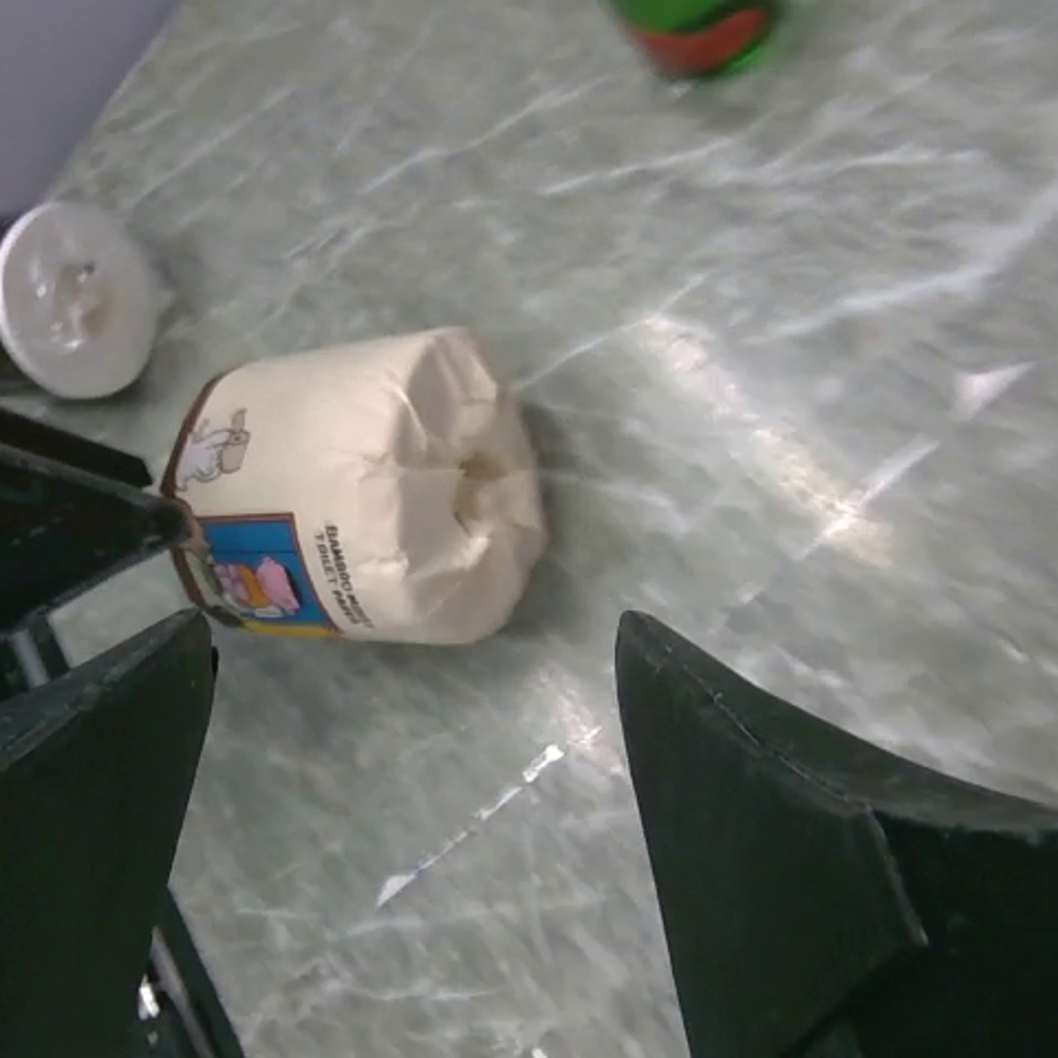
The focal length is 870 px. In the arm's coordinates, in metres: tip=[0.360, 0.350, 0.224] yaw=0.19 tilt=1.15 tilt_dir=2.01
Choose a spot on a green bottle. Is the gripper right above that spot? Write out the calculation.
Green bottle: pixel (697, 38)
Spot straight below the gripper: (700, 675)
Offset right in the picture: about 0.023 m
Offset up in the picture: about 0.239 m
Picture right, in the arm's axes = (cos(yaw), sin(yaw)) = (cos(0.19), sin(0.19)) = (0.982, 0.189)
Picture up, in the arm's axes = (-sin(yaw), cos(yaw)) = (-0.189, 0.982)
Move = offset right * picture right + offset up * picture up = 0.023 * (0.982, 0.189) + 0.239 * (-0.189, 0.982) = (-0.023, 0.239) m
Goal = tip + move = (0.360, 0.350) + (-0.023, 0.239) = (0.337, 0.589) m
Length of the move = sqrt((-0.023)^2 + 0.239^2) = 0.240 m
Lined up (within 0.02 m)? 0.240 >= 0.02, so no
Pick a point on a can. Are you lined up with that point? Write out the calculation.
Can: pixel (40, 298)
Spot straight below the gripper: (700, 675)
Offset right in the picture: about -0.292 m
Offset up in the picture: about 0.187 m
Picture right, in the arm's axes = (cos(yaw), sin(yaw)) = (cos(0.19), sin(0.19)) = (0.982, 0.189)
Picture up, in the arm's axes = (-sin(yaw), cos(yaw)) = (-0.189, 0.982)
Move = offset right * picture right + offset up * picture up = -0.292 * (0.982, 0.189) + 0.187 * (-0.189, 0.982) = (-0.322, 0.128) m
Goal = tip + move = (0.360, 0.350) + (-0.322, 0.128) = (0.038, 0.478) m
Length of the move = sqrt((-0.322)^2 + 0.128^2) = 0.347 m
Lined up (within 0.02 m)? 0.347 >= 0.02, so no
